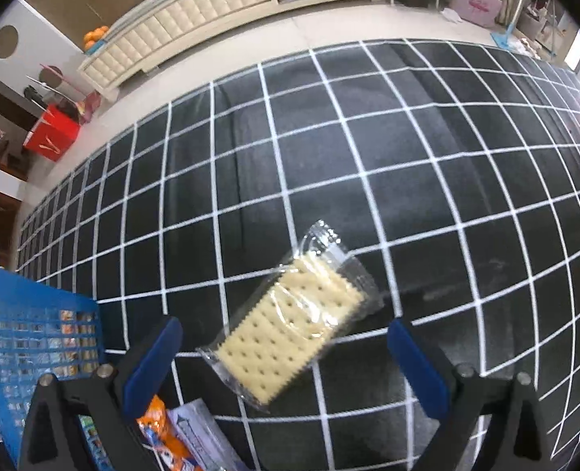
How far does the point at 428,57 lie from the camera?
0.547ft

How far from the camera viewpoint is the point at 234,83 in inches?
8.13

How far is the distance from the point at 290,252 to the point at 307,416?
104 mm

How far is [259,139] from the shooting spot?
179mm

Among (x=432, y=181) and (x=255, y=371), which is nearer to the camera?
(x=255, y=371)

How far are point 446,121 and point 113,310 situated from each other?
0.320 m

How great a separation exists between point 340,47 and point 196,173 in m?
0.186

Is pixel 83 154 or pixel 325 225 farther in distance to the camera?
pixel 83 154

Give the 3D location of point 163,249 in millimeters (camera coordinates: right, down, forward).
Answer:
(-98, 10, 176)

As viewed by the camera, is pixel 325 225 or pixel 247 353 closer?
pixel 247 353

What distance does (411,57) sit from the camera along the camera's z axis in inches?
6.71

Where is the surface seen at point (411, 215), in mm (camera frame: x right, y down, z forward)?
(74, -13, 139)

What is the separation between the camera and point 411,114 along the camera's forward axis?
156mm

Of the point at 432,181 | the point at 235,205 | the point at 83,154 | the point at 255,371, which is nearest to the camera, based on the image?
the point at 255,371

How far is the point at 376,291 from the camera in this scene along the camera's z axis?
13.3 centimetres

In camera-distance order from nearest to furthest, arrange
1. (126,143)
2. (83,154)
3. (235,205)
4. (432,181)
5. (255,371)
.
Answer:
(255,371) → (432,181) → (235,205) → (126,143) → (83,154)

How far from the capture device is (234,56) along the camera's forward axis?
0.882 metres

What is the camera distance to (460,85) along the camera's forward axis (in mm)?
152

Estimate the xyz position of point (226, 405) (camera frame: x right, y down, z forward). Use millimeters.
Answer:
(-42, 113, 134)

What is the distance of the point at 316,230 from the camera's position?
15.1cm

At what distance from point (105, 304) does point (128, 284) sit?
0.134ft

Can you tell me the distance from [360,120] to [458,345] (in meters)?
0.165
